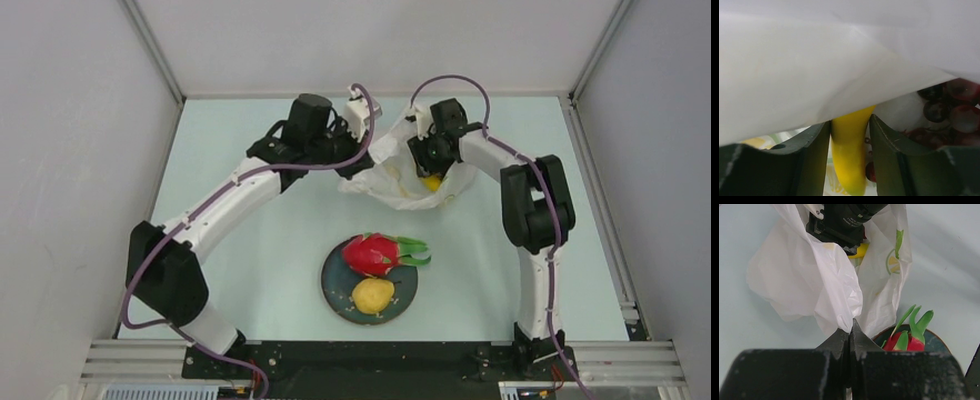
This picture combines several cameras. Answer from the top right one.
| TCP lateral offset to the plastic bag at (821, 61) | left: 18 mm |
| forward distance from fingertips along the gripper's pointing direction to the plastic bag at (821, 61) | 7 mm |
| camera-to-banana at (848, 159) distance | 138 mm |
